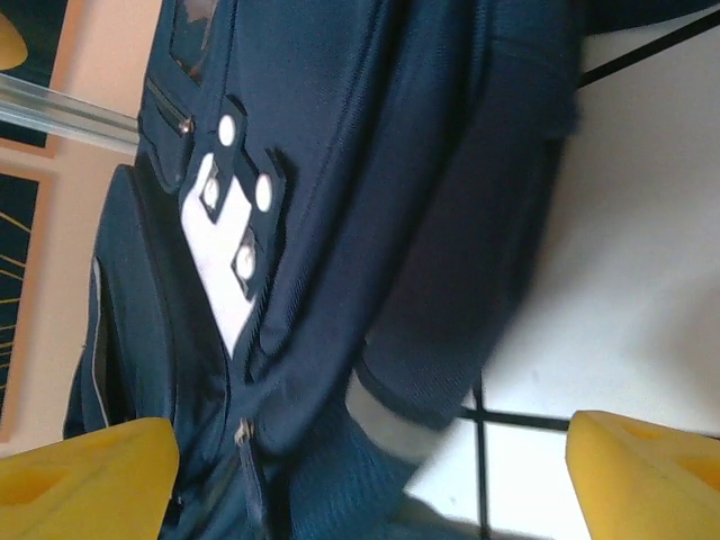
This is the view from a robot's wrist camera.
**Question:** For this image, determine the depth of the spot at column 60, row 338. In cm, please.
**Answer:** Close to 54.1 centimeters.

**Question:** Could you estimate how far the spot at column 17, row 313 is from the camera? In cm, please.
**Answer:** 52.4 centimeters.

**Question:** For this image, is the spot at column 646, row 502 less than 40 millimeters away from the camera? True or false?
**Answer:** false

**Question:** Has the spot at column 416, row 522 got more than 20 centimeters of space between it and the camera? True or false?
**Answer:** false

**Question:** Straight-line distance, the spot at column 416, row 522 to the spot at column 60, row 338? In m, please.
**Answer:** Just about 0.545 meters.

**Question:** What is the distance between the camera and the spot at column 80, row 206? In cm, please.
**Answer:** About 57.6 centimeters from the camera.

